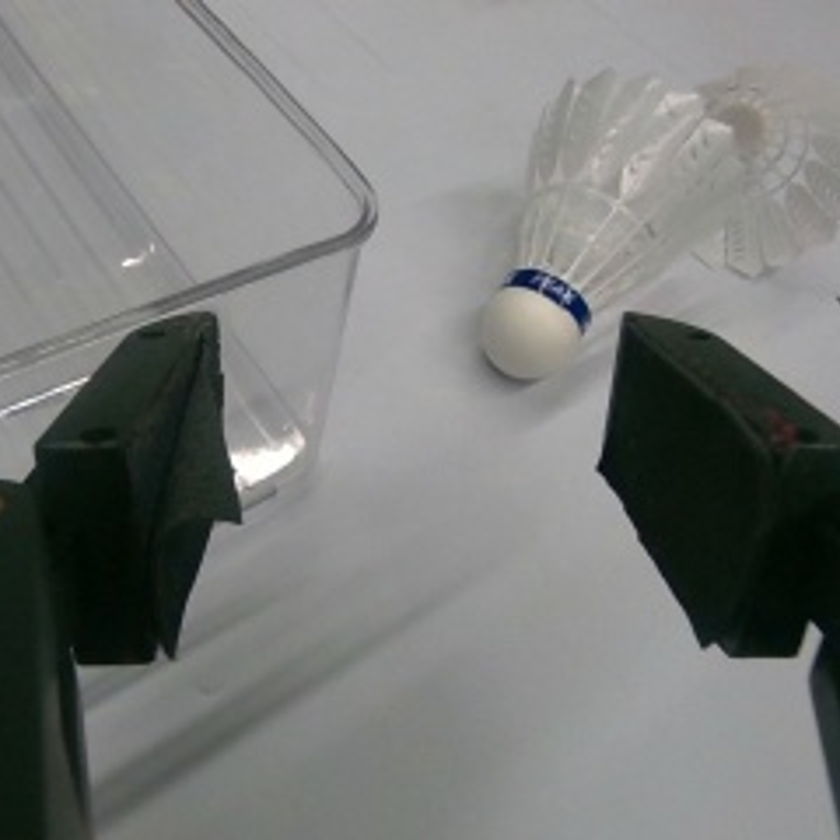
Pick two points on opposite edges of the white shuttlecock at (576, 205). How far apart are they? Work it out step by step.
Actual span ~ 4.4 cm
Endpoints: (534, 159), (642, 278)
Apparent span = sqrt((642 - 534)**2 + (278 - 159)**2) = 161 px
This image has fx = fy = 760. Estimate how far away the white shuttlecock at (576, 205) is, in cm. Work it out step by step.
Depth = focal length * actual span / apparent span = 760 * 4.4 / 161 = 20.8 cm
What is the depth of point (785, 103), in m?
0.238
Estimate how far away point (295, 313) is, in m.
0.124
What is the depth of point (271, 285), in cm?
11.3
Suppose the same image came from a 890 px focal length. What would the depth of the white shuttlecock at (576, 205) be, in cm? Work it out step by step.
Depth = focal length * actual span / apparent span = 890 * 4.4 / 161 = 24.3 cm
